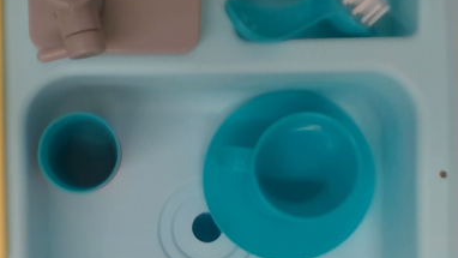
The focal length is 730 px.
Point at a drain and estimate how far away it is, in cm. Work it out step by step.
Location: (193, 240)
Edges: (168, 255), (215, 223)
Span in pixels = √((215 − 168)² + (255 − 223)²) = 57 px
Physical span ≈ 3.4 cm
Depth = focal length × physical span ÷ span in pixels = 730 × 3.4 ÷ 57 = 43.5 cm
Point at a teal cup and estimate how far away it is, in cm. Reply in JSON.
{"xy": [78, 149], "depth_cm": 42.0}
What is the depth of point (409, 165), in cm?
38.9
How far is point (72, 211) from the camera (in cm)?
43.3
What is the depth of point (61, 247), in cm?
43.1
